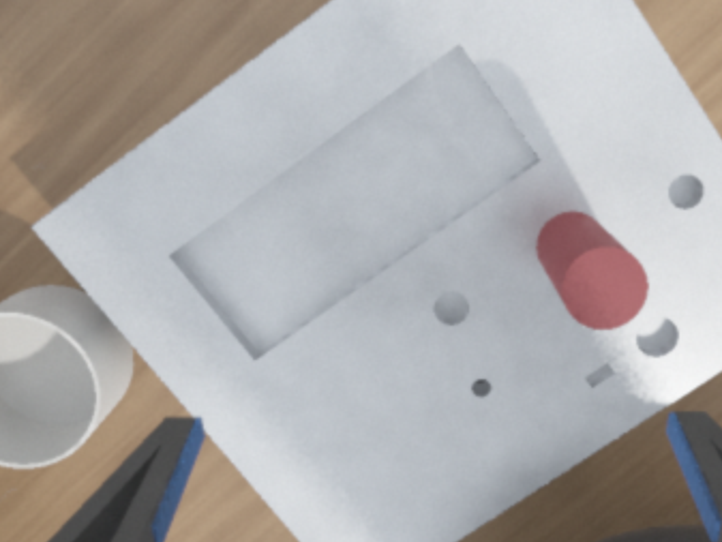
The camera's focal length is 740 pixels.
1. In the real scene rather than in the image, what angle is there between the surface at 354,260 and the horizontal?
approximately 0°
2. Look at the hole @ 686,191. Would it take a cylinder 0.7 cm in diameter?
yes
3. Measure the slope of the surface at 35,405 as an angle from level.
approximately 1°
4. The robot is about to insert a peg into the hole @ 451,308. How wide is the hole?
approximately 1.0 cm
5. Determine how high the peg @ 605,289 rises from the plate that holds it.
approximately 4.0 cm
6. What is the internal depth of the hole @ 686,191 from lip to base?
approximately 0.7 cm
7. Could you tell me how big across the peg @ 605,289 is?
approximately 2.1 cm
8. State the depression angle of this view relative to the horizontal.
approximately 73°
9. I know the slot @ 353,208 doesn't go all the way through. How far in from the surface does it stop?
approximately 0.6 cm
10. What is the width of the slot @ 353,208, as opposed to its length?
approximately 4.0 cm
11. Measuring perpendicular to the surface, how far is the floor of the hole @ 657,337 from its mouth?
approximately 0.5 cm
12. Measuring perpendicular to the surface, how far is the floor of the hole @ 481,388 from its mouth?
approximately 0.9 cm
